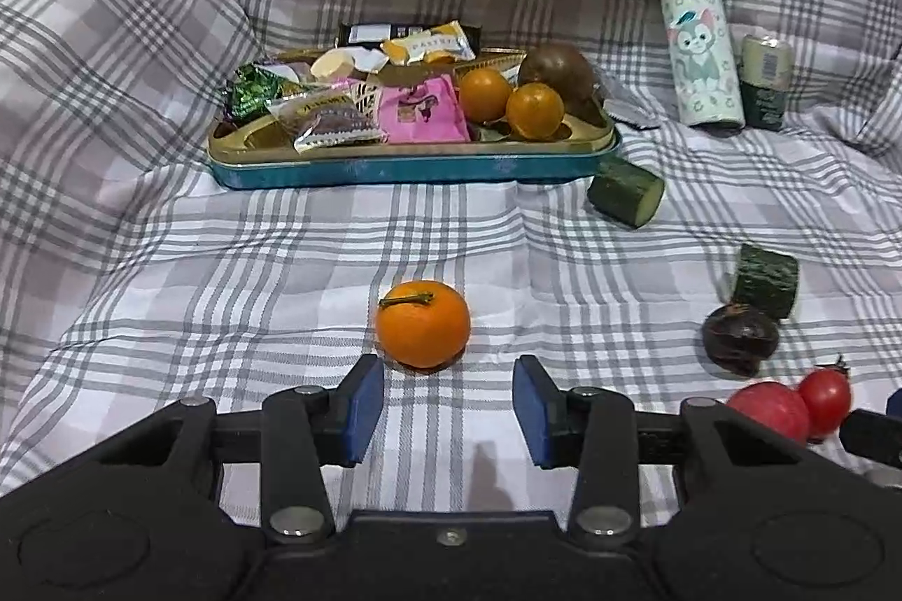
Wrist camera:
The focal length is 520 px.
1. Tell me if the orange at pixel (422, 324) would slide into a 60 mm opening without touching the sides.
Yes
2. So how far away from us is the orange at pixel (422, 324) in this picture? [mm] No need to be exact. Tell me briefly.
Close to 221 mm.
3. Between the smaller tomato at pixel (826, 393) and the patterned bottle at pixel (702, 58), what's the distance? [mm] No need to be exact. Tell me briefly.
roughly 338 mm
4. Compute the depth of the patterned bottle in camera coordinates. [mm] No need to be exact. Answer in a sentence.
It's about 418 mm away.
